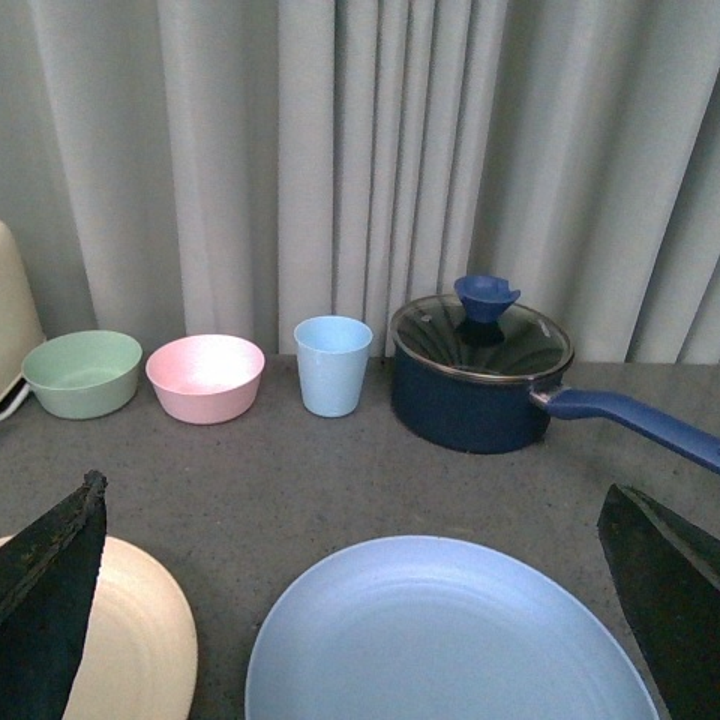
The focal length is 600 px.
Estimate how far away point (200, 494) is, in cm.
49.6
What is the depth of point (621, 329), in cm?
66.8
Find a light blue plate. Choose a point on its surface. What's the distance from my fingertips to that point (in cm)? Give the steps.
Where the fingertips would meet: pixel (346, 501), depth ~ 10.0 cm
Light blue plate: pixel (449, 638), depth ~ 37.9 cm
Forward = object depth - fingertip depth = 37.9 - 10.0 = 27.9 cm
Right of the fingertips ~ 8.8 cm
Down from the fingertips ~ 15.0 cm
Total distance = sqrt(forward**2 + right**2 + down**2) = sqrt(27.9**2 + 8.8**2 + 15.0**2) = 32.9 cm
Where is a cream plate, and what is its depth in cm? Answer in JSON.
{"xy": [141, 638], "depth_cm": 36.5}
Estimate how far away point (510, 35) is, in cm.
53.4
